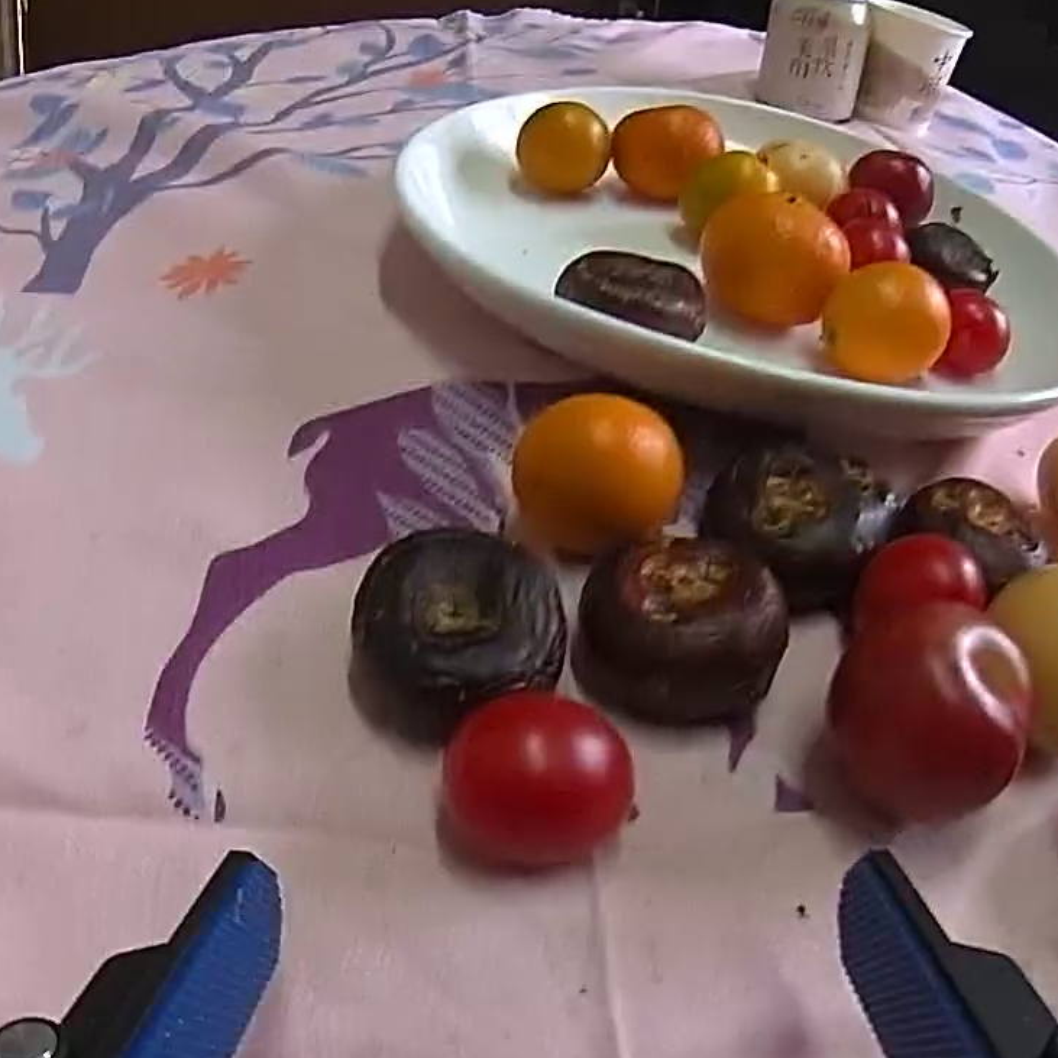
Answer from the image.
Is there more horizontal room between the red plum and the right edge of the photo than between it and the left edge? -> No
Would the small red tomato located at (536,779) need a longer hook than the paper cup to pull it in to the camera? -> No
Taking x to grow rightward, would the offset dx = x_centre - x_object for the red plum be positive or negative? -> Negative
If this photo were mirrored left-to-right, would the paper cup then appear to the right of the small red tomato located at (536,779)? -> No
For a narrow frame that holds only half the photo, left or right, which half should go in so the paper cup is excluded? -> Left
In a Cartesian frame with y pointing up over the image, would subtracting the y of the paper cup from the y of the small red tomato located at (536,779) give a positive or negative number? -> Negative
